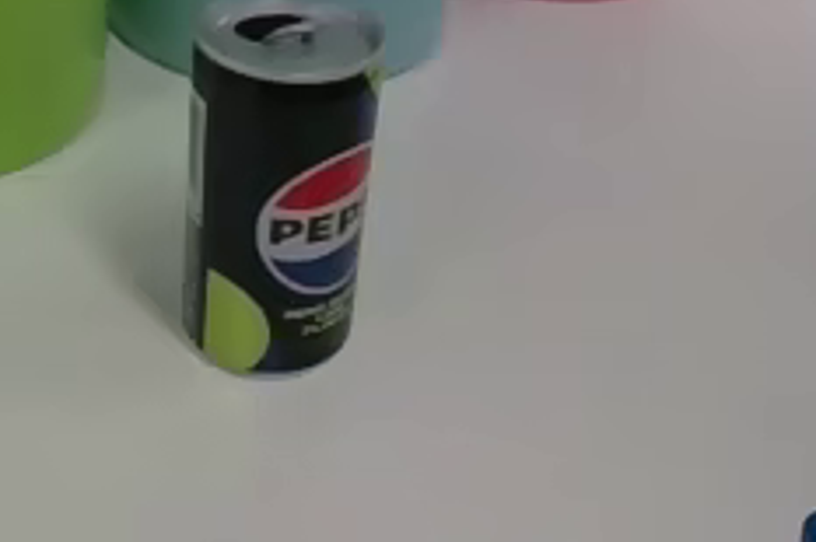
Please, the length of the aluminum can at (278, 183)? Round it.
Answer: About 0.11 meters.
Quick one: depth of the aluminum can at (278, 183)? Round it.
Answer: Depth: 0.37 meters.
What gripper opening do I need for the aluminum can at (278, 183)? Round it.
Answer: Around 0.05 meters across.
